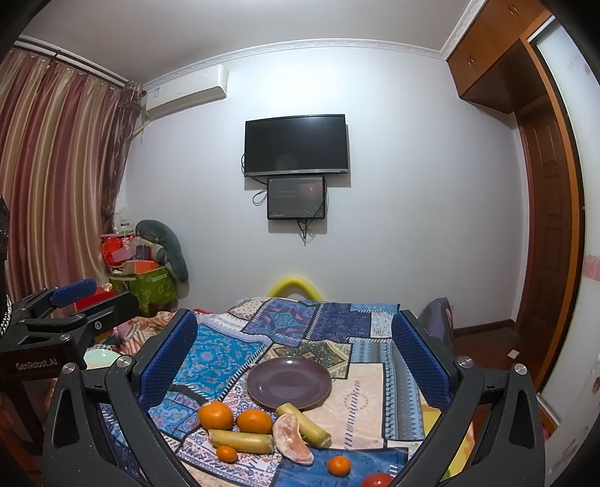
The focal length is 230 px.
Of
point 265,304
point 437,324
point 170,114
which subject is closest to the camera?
point 265,304

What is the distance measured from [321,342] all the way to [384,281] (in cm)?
105.7

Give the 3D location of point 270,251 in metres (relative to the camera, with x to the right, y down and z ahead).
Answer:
(-0.164, 0.028, 1.676)

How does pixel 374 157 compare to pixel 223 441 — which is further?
pixel 374 157

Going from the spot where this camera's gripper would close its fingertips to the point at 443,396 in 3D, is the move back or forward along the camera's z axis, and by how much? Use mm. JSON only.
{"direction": "back", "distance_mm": 69}

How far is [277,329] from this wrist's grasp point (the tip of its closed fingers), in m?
0.669

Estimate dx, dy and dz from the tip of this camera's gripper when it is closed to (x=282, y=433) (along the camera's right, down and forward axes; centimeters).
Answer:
(-2.0, 27.9, 17.2)

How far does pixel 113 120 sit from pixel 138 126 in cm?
33.9

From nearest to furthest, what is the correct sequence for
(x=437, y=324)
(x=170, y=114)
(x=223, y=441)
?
(x=223, y=441), (x=437, y=324), (x=170, y=114)

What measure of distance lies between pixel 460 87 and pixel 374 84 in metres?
0.798

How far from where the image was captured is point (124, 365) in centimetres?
6.3

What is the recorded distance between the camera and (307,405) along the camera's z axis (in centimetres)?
39.1

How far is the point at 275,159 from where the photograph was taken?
151.8 centimetres

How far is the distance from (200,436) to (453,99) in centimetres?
240.4

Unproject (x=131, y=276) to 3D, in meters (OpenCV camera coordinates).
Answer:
(-1.167, 0.207, 1.377)

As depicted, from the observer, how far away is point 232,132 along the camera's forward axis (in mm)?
1615

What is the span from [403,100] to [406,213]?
0.898 meters

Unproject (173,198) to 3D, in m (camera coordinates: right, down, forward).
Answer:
(-1.018, -0.421, 1.750)

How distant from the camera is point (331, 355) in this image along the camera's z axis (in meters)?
0.616

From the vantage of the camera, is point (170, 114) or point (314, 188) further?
point (170, 114)

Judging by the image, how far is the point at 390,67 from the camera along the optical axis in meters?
1.345

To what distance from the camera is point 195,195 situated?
171.7 centimetres

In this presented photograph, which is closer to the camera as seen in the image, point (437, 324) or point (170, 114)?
point (437, 324)

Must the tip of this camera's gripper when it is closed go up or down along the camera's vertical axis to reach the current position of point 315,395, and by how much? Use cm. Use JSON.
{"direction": "down", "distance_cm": 28.3}

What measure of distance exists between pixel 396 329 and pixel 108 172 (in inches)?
93.11

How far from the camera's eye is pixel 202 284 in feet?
5.873

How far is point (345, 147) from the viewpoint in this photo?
4.733 feet
